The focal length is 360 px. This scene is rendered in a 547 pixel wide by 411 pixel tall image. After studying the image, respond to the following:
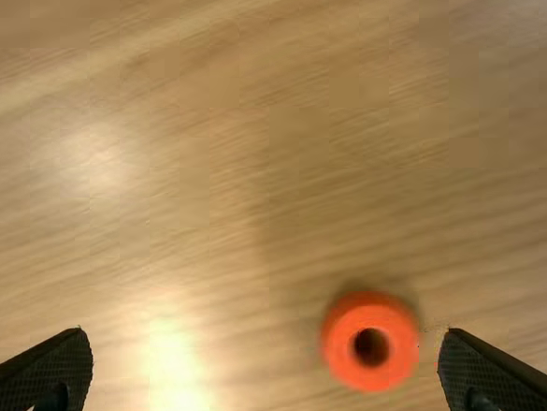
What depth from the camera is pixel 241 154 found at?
181mm

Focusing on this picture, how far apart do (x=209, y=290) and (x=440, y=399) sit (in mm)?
123

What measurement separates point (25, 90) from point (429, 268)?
227 millimetres

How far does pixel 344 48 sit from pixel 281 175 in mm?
69

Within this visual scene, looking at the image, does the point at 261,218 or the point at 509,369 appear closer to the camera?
the point at 509,369

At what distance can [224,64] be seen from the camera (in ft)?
0.597

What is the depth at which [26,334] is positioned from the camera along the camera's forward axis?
18.8 cm

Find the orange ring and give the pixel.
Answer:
(370, 342)

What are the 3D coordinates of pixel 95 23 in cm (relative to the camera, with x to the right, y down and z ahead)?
(-9.3, -9.5, 18.7)

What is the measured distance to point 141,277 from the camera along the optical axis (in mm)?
184

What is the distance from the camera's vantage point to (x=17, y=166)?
0.623ft

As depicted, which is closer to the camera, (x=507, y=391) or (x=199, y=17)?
(x=507, y=391)

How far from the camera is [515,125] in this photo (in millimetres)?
171

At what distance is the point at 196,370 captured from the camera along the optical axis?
0.593 ft

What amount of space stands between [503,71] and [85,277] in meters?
0.230

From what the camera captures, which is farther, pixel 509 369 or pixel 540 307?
pixel 540 307

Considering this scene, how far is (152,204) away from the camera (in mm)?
184

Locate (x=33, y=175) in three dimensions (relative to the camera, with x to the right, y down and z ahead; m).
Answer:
(-0.128, -0.016, 0.189)
